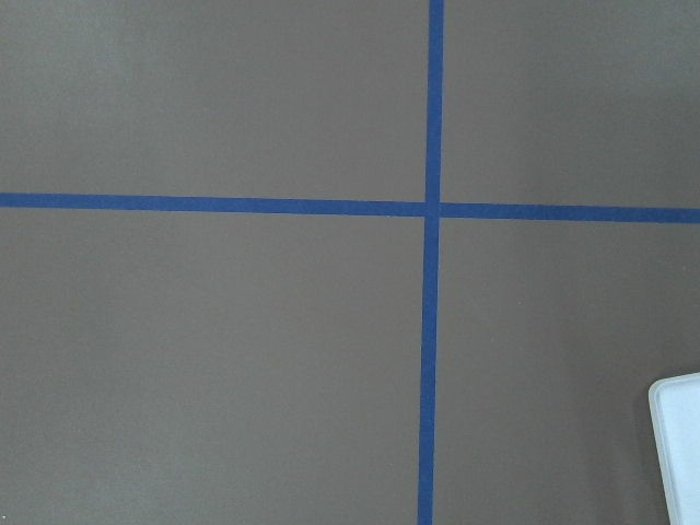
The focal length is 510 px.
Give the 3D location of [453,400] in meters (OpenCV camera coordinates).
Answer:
(0.068, 0.090, 0.337)

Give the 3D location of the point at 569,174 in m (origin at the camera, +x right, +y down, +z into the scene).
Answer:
(0.145, -0.060, 0.337)

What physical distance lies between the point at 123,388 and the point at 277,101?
22.0cm

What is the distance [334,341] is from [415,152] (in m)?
0.138

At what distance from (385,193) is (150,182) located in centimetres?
15.9

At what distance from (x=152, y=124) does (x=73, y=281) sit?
11.9cm

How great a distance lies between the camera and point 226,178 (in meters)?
0.343

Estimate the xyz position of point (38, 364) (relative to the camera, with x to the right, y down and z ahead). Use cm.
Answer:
(-21.1, 6.7, 34.4)

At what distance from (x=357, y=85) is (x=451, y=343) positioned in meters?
0.184

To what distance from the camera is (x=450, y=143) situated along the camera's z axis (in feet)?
1.115

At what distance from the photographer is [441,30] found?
34.1cm

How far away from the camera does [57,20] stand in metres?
0.348

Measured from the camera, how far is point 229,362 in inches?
13.41

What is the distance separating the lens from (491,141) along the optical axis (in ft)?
1.113

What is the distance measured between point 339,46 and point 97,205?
19.5 cm

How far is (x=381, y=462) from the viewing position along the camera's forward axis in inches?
13.28

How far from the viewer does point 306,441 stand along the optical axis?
33.9cm

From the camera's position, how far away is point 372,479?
0.337m
